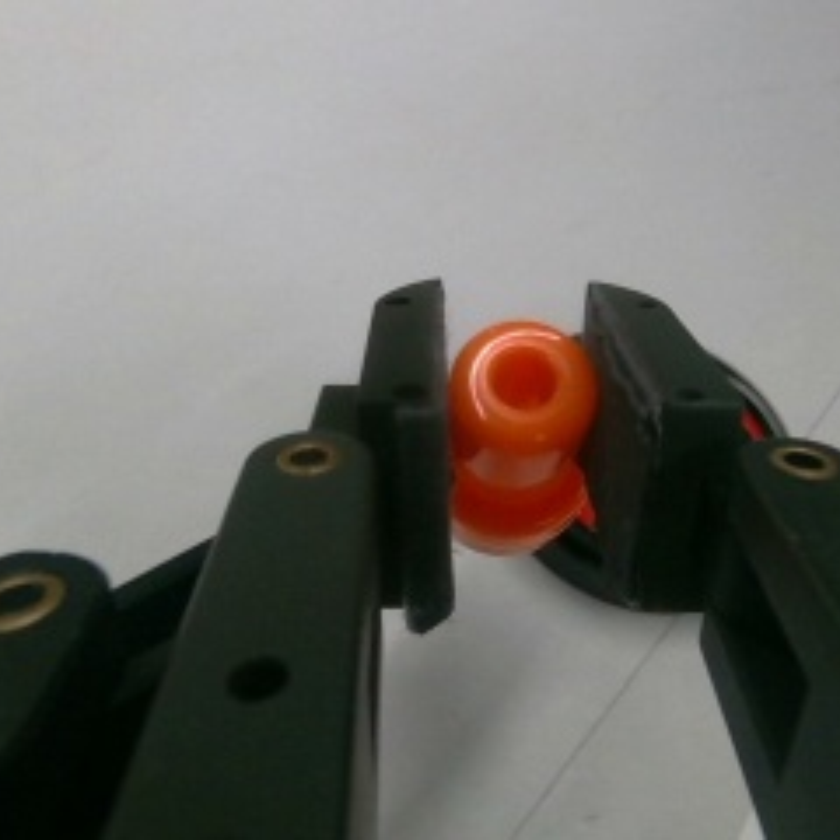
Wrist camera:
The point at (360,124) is 0.0 centimeters above the table.
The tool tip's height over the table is 5.9 centimeters.
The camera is 14.2 centimeters above the table.
